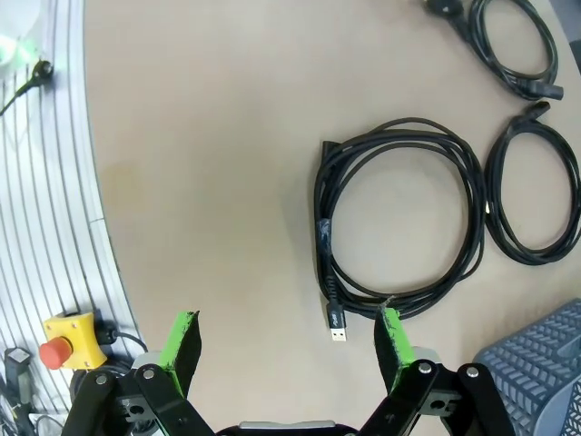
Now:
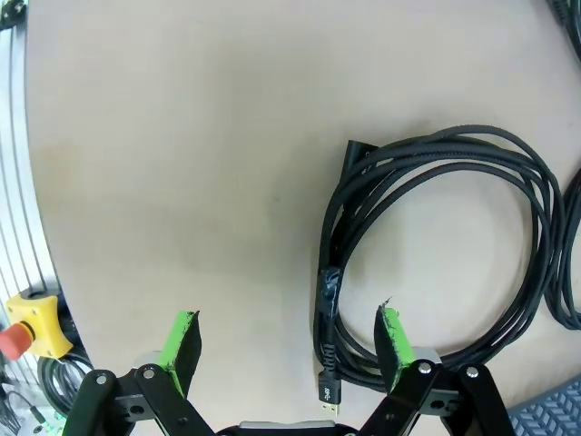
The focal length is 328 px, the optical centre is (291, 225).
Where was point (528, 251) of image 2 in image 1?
[466, 202]
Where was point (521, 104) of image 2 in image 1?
[437, 102]
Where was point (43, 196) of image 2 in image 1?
[108, 201]
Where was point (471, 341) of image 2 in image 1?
[437, 277]
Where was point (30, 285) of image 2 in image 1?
[64, 310]
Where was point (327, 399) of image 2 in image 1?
[335, 324]
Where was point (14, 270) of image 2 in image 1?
[48, 297]
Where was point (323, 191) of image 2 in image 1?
[311, 175]
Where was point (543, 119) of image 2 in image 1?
[457, 109]
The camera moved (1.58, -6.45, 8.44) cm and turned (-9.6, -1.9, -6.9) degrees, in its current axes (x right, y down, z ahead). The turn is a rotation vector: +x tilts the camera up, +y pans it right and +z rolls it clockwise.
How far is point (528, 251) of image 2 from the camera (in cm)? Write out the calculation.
Match in image 1: (466, 202)
Lens distortion: too large to triangulate
Depth by eye: about 18.4 cm
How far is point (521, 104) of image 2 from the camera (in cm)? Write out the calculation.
Match in image 1: (437, 102)
Lens distortion: too large to triangulate
Depth by eye: about 16.2 cm
